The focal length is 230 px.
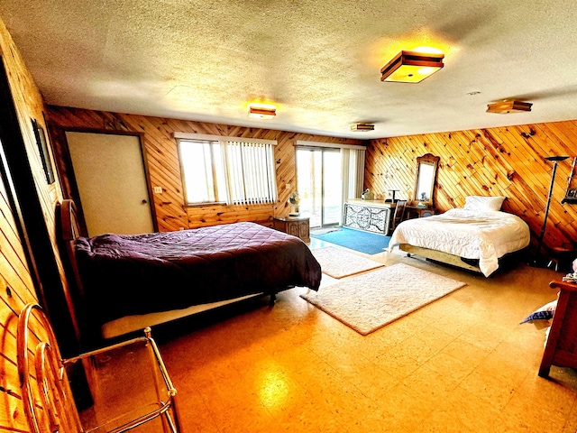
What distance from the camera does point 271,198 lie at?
5.02 m

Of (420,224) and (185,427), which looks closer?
(185,427)

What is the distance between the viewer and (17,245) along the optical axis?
1.01 metres

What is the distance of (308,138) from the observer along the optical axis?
5.39 meters

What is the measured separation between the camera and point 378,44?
1.51 m

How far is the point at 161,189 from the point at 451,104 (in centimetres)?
429

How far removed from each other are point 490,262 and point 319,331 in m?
2.50

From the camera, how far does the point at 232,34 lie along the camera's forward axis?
1.39m

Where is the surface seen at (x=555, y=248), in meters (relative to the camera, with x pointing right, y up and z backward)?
(4.13, -0.49, -3.60)

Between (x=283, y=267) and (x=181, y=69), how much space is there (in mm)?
2012

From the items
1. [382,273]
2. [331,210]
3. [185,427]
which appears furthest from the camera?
[331,210]

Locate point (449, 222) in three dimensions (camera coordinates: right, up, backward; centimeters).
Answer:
(260, -9, -376)

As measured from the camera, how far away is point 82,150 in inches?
127

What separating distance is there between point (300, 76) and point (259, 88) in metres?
0.53

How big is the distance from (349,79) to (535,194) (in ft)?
13.8

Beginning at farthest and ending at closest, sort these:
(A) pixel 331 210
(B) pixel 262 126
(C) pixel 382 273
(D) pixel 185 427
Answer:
1. (A) pixel 331 210
2. (B) pixel 262 126
3. (C) pixel 382 273
4. (D) pixel 185 427

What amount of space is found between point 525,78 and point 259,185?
12.8ft

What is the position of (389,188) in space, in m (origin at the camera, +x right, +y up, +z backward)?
(2.64, 0.72, -6.14)

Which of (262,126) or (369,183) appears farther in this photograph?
(369,183)

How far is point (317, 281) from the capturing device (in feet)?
8.88

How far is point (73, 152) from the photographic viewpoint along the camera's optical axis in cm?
317

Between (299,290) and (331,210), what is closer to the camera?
(299,290)

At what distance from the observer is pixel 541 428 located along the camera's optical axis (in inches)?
52.9
